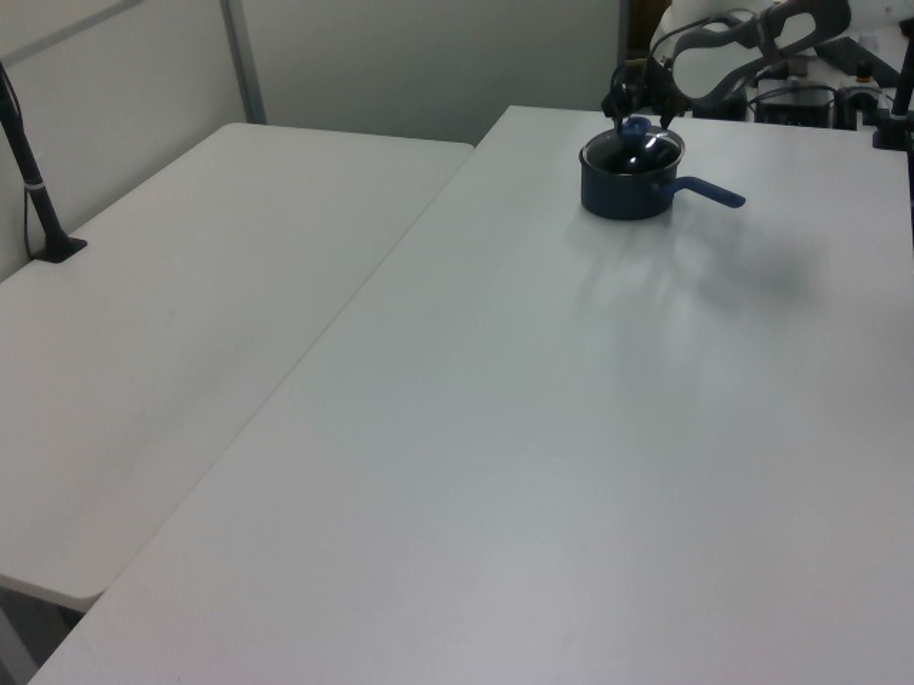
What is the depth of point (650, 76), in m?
1.334
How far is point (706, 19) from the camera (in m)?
1.203
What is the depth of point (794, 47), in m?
1.046
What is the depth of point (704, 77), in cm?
113.9
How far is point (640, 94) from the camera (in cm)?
137.3
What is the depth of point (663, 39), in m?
1.268
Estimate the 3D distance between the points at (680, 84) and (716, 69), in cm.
5.9
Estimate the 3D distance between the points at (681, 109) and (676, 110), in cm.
1.5
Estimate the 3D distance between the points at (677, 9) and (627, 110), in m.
0.207
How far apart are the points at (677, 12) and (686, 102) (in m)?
0.236
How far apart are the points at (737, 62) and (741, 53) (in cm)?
1.3
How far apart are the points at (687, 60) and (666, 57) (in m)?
0.144
